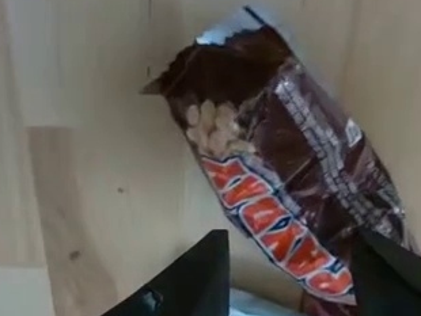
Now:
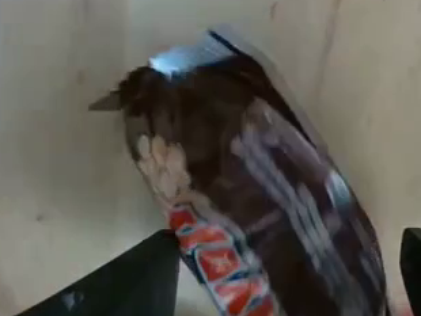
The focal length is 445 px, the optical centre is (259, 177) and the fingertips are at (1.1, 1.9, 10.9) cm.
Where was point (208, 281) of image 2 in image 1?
[254, 234]
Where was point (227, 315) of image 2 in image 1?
[275, 261]
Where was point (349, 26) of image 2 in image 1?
[371, 6]
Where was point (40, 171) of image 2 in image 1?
[117, 149]
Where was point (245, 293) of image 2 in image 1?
[287, 238]
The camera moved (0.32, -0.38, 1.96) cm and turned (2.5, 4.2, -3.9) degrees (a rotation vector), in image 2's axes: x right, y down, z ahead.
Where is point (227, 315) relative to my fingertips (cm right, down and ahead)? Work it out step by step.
Match in image 1: (275, 261)
Lens distortion: small
Corrected for the turn = (275, 261) rotated by (-2.5, -4.2, 3.9) degrees = (236, 281)
Disparity in y = 281 − 315 = -34 px
Pixels from centre = 281 − 177 = 104 px
Depth = (focal length × move down − pixels from centre × move ahead) / disparity = (445 × (-0.38) − 104 × 1.96) / (-34) = (-169.1 − 203.84) / (-34) = -372.94 / (-34) = 11.0 cm
Right of the camera = (x − centre x) × depth / focal length = (227 − 259) × 11.0 / 445 = -0.8 cm
Down from the camera = (y − centre y) × depth / focal length = (315 − 177) × 11.0 / 445 = 3.4 cm
From the fingertips = (right, down, depth) − fingertips = (-0.8, 3.4, 11.0) − (1.1, 1.9, 10.9) = (-1.9, 1.5, 0.1) cm
Would closing now pinch that exact spot? maybe
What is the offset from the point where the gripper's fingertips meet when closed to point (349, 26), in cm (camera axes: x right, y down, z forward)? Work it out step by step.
Match in image 1: (371, 6)
Lens distortion: small
Corrected for the turn = (371, 6) rotated by (-2.5, -4.2, 3.9) degrees = (346, 37)
Disparity in y = 37 − 26 = 11 px
Pixels from centre = 37 − 177 = -140 px
Depth = (focal length × move down − pixels from centre × move ahead) / disparity = (445 × (-0.38) − (-140) × 1.96) / 11 = (-169.1 − (-274.4)) / 11 = 105.3 / 11 = 9.6 cm
Right of the camera = (x − centre x) × depth / focal length = (349 − 259) × 9.6 / 445 = 1.9 cm
Down from the camera = (y − centre y) × depth / focal length = (26 − 177) × 9.6 / 445 = -3.3 cm
From the fingertips = (right, down, depth) − fingertips = (1.9, -3.3, 9.6) − (1.1, 1.9, 10.9) = (0.8, -5.2, -1.3) cm
Would closing now pinch that exact spot? no
